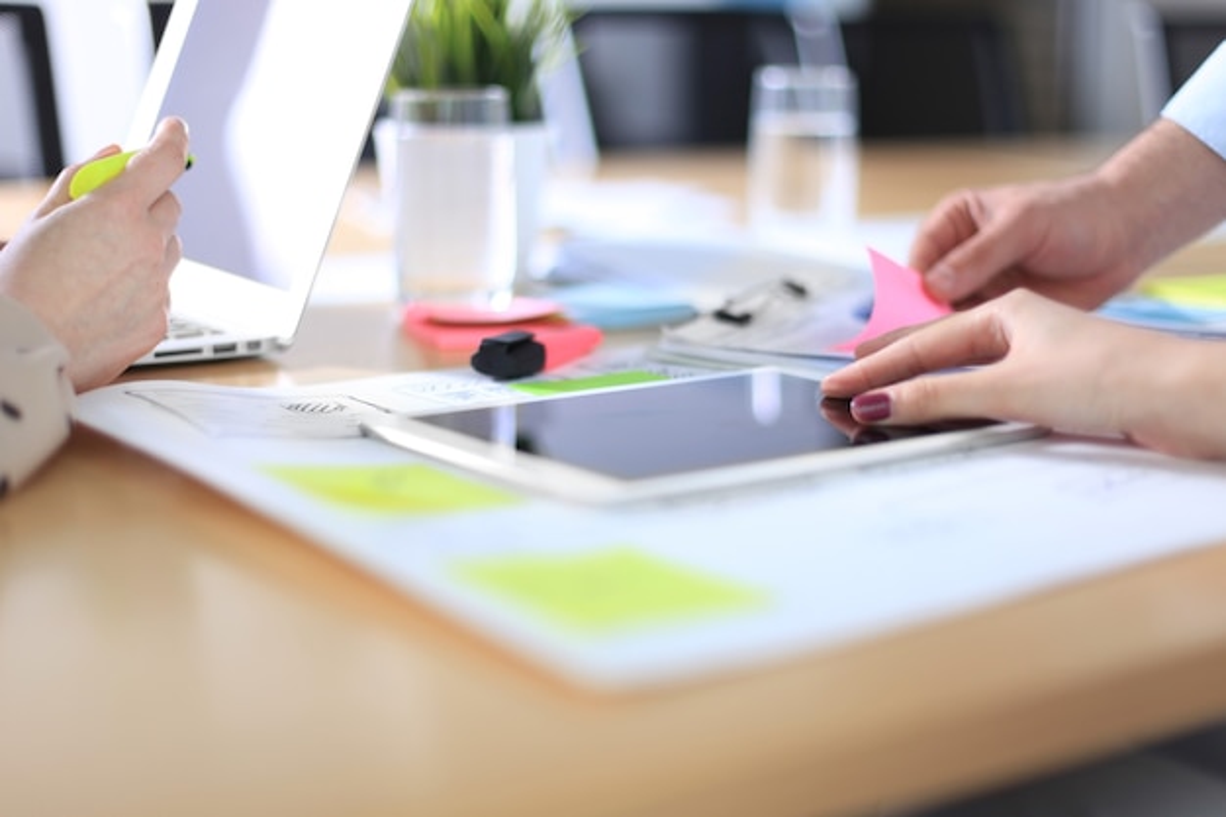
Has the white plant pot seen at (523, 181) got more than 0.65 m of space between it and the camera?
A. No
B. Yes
B
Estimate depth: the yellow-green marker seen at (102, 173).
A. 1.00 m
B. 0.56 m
A
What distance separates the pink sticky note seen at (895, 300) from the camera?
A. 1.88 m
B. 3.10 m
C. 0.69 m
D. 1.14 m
D
